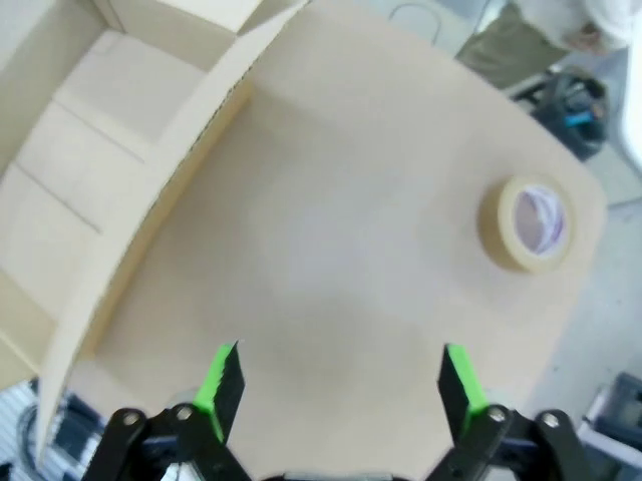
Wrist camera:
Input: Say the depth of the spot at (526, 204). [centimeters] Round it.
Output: About 39 centimeters.
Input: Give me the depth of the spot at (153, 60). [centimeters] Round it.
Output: Estimated at 36 centimeters.
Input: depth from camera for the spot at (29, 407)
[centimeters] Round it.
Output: Roughly 44 centimeters from the viewpoint.
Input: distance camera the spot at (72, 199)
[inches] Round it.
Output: 14 inches from the camera.
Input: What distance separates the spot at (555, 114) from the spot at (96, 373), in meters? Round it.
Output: It comes to 1.30 meters.
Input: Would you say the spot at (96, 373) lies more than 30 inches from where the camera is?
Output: No.
